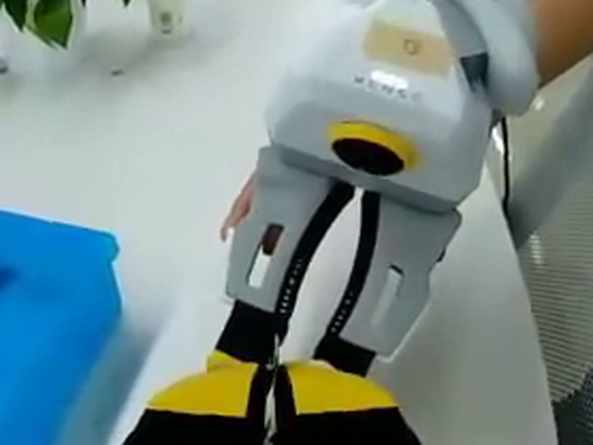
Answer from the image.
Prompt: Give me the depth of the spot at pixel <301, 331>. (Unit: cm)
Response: approx. 25.8 cm

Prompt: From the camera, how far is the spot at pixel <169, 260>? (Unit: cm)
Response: approx. 29.8 cm

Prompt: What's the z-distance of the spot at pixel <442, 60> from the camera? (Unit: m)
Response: approx. 0.116 m

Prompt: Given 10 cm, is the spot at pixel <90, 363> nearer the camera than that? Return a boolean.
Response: false

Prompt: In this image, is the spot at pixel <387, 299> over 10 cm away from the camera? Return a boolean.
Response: true

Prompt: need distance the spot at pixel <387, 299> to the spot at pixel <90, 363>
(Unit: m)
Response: approx. 0.160 m

